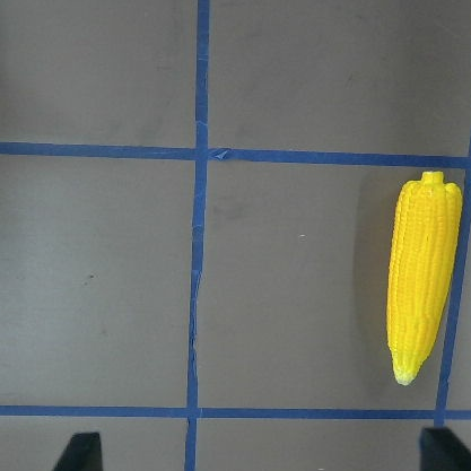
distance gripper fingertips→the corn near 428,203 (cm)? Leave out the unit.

31.3

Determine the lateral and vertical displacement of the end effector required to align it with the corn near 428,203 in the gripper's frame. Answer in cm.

right: 15.1, then up: 7.0

